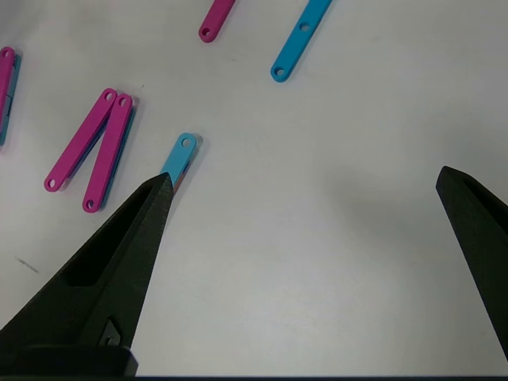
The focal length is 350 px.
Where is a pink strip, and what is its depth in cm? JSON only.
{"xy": [79, 143], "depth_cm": 36.6}
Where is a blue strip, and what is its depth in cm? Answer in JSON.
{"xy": [296, 37], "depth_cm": 33.0}
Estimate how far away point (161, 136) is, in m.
0.357
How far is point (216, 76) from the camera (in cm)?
35.3
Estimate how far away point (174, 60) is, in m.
0.368
